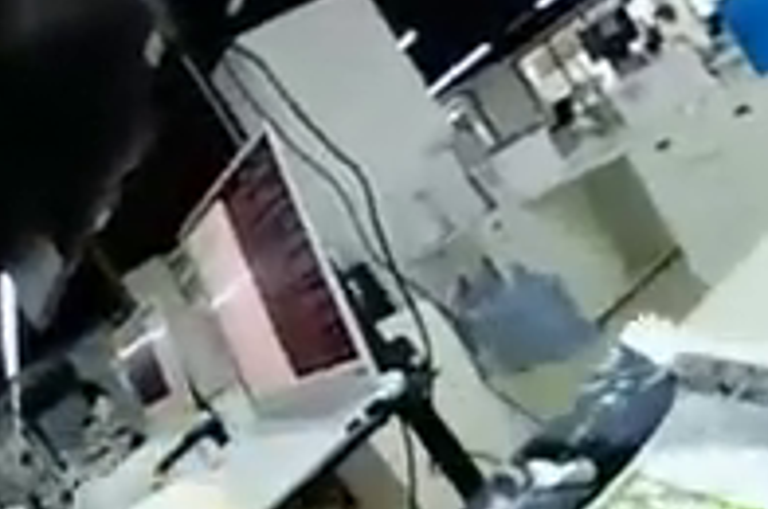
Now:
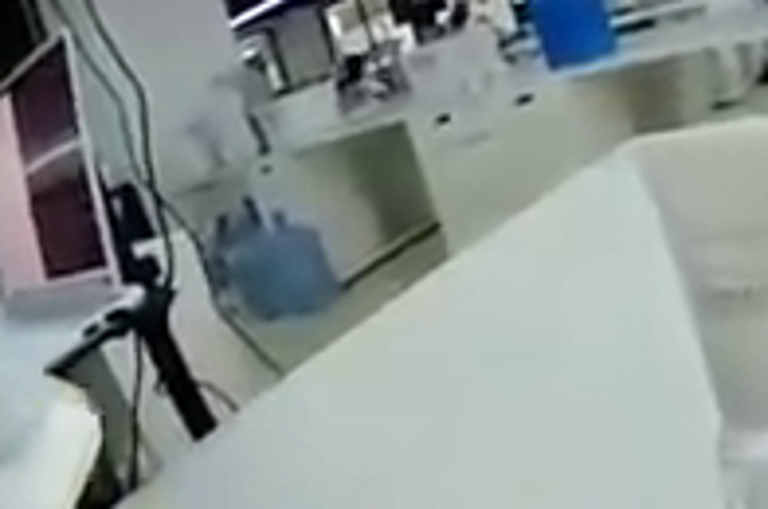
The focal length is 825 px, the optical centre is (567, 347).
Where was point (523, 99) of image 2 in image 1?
[740, 110]
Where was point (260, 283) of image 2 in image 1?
[509, 339]
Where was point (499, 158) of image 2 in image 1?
[731, 173]
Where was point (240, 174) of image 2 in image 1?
[473, 234]
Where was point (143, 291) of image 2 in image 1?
[401, 376]
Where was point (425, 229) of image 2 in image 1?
[667, 256]
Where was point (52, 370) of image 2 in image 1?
[318, 470]
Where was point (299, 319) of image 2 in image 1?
[553, 366]
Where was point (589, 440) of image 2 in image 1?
out of view
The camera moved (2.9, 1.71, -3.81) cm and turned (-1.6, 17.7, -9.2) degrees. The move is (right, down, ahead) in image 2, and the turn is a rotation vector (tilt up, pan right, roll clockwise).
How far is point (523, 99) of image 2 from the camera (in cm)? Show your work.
Same point in image 1: (740, 110)
Lens distortion: too large to triangulate
Depth by eye: about 279.8 cm
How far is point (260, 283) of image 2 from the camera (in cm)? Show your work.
Same point in image 1: (509, 339)
Lens distortion: too large to triangulate
Depth by eye: about 364.9 cm
